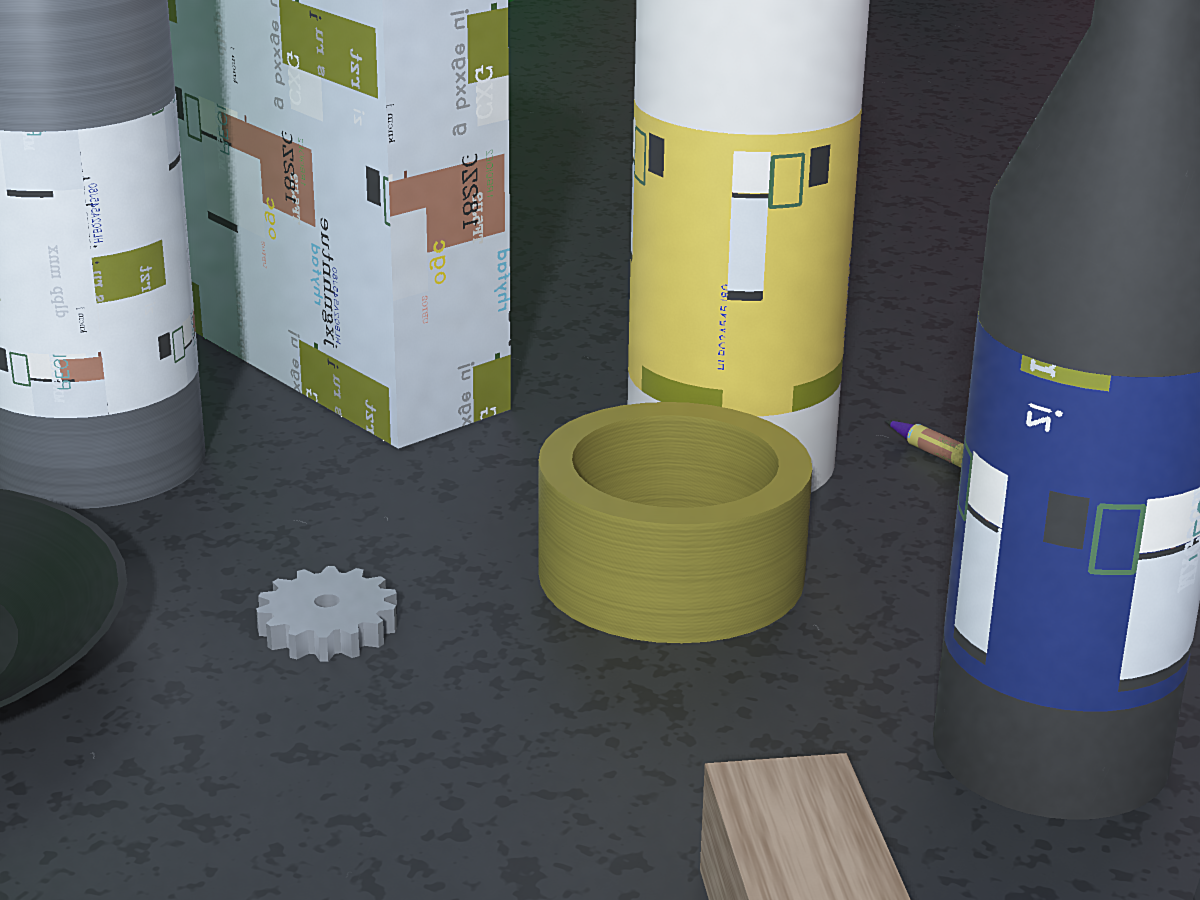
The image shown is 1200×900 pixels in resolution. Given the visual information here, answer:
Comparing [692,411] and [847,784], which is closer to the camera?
[847,784]

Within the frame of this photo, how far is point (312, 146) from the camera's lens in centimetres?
81.3

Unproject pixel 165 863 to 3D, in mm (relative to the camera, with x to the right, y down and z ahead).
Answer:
(-129, 123, 580)

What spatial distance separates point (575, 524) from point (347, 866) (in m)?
0.162

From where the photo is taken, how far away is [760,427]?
74.3cm

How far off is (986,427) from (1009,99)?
802 mm

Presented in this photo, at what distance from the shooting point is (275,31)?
2.654 ft

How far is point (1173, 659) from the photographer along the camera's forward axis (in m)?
0.591

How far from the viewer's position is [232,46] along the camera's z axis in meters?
0.838

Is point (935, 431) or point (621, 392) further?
point (621, 392)

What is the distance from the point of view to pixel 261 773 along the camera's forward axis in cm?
62.1

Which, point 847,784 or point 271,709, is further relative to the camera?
point 271,709

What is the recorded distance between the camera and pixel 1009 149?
122.3cm

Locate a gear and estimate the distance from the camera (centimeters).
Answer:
(327,613), 69.0 centimeters

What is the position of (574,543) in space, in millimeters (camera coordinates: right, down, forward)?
(-9, 33, 694)

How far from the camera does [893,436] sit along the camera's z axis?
84.9cm

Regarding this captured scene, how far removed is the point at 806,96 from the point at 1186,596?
241 millimetres

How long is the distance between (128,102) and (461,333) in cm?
17.8
